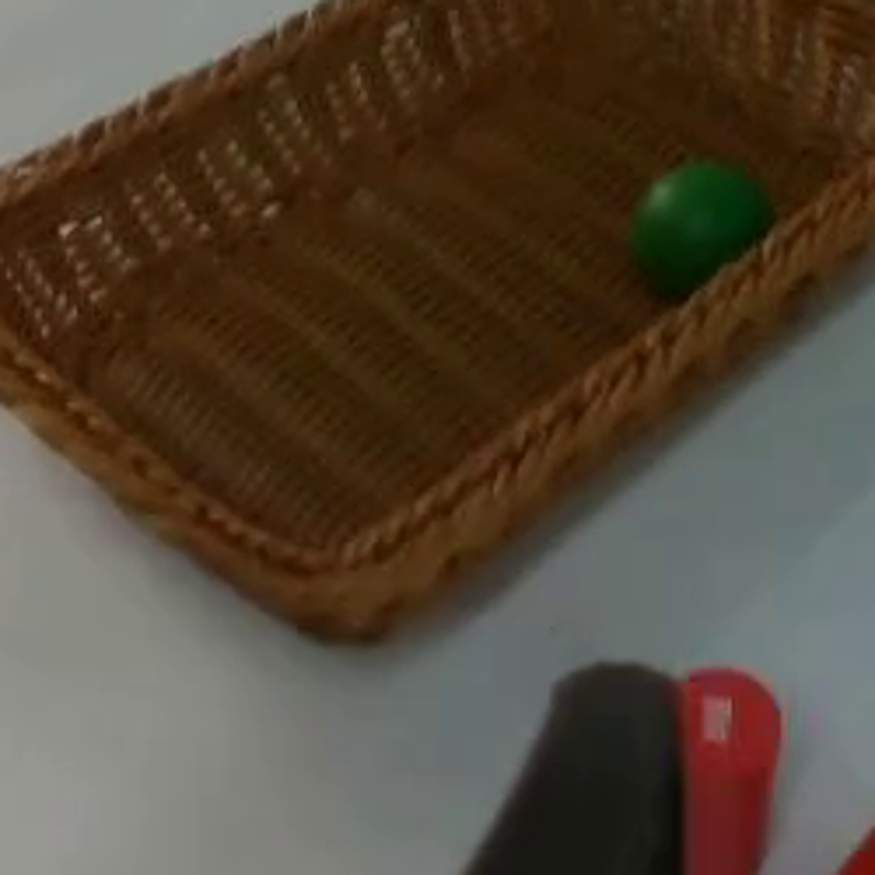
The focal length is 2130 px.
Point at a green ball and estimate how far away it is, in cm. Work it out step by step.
Pixel: (705, 211)
Endpoints: (637, 264), (749, 180)
Size in the image = sqrt((749 - 637)^2 + (264 - 180)^2) = 140 px
Actual size: about 4.2 cm
Depth = focal length * actual size / size in the image = 2130 * 4.2 / 140 = 63.9 cm
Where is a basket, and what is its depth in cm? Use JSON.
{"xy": [323, 302], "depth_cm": 65.6}
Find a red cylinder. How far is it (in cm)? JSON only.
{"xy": [736, 729], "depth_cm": 49.1}
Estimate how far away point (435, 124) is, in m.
0.715
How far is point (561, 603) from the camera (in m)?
0.590
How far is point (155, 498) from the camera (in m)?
0.527
